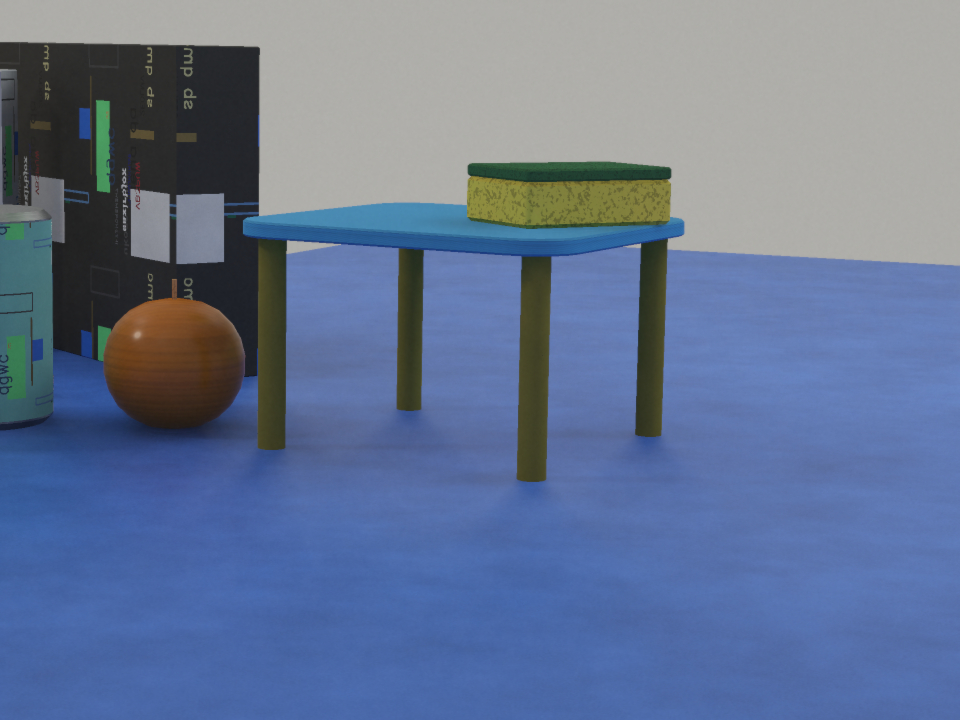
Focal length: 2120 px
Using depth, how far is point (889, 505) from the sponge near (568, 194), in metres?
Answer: 0.21 m
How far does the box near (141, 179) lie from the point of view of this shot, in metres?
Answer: 1.25 m
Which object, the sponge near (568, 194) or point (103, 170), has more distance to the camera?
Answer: point (103, 170)
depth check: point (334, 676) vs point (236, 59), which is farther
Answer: point (236, 59)
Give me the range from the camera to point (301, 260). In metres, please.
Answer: 1.96 m
